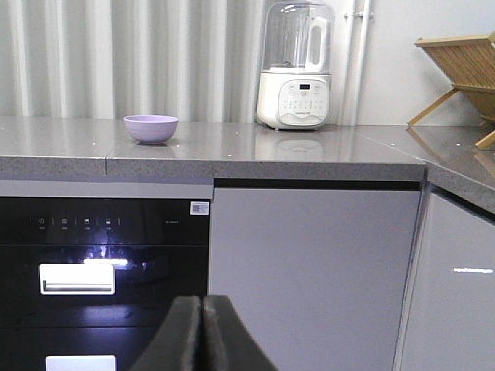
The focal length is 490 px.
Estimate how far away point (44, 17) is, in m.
1.586
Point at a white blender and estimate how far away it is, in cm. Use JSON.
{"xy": [294, 67], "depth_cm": 144.4}
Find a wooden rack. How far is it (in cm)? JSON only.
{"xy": [471, 72], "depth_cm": 140.4}
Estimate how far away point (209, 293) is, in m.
1.155
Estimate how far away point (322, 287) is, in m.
1.152
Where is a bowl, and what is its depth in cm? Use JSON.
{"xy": [152, 127], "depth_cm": 118.4}
